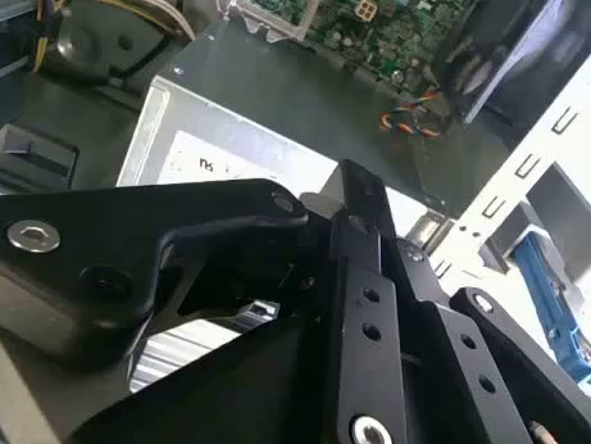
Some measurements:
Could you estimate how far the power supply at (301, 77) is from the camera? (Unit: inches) Around 11.2 inches.
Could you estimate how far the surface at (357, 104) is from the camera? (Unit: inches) Around 11.7 inches.
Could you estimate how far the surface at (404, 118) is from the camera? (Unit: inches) Around 11.6 inches.
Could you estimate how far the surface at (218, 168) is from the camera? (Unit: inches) Around 8.9 inches.
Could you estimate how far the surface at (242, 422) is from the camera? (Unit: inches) Around 2.6 inches.
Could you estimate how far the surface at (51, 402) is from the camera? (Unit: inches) Around 2.6 inches.
